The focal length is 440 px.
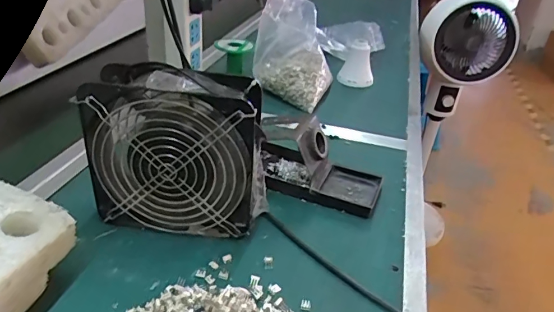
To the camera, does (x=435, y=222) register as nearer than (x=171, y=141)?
No

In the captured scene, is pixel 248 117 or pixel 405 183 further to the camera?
pixel 405 183

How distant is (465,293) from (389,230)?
3.619 ft

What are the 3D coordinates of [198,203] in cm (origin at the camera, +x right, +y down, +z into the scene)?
(-7.2, 4.4, 40.2)

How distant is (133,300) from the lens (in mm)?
358

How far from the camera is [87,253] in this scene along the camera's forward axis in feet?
1.30

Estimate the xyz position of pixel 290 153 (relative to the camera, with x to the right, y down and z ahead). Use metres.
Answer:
(0.016, -0.003, 0.547)

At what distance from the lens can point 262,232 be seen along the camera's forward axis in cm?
44.3

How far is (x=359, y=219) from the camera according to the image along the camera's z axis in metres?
0.47

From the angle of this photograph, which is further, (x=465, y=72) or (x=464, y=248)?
(x=464, y=248)

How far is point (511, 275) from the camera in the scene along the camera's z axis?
1.51 meters

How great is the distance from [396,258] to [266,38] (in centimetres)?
42.2

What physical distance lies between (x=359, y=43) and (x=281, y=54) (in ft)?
0.48

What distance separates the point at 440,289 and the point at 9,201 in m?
1.32

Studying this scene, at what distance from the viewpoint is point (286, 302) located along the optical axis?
0.36 meters

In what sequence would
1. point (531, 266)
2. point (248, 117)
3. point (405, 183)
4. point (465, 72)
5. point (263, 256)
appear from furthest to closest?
point (531, 266) → point (465, 72) → point (405, 183) → point (263, 256) → point (248, 117)

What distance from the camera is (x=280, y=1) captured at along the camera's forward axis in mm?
654

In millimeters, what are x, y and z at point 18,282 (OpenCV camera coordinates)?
(-178, 87, 301)

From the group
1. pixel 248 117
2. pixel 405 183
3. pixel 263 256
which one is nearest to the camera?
pixel 248 117

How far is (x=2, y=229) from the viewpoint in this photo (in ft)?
1.05

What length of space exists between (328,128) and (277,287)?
0.985 feet

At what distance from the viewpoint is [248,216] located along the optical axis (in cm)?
41.5

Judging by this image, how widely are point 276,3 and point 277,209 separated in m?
0.34
